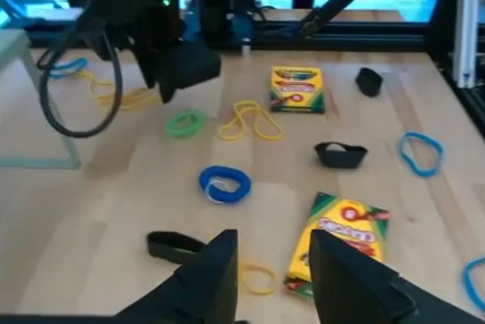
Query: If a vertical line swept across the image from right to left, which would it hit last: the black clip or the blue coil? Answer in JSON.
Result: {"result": "the blue coil"}
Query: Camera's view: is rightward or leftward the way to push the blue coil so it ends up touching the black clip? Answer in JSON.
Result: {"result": "rightward"}
